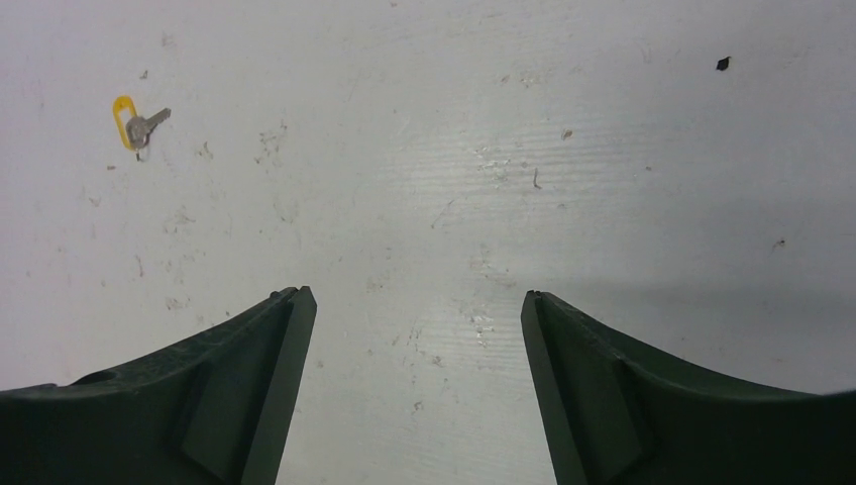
1. Along the direction of approach, how far does the silver key seen at (x=140, y=125) lie ahead of the tips? Reply in plain English.
Approx. 231 mm.
2. how far left or right do the fingers have to go to be in line with the silver key seen at (x=140, y=125)
Reply in plain English.
It's 238 mm to the left.
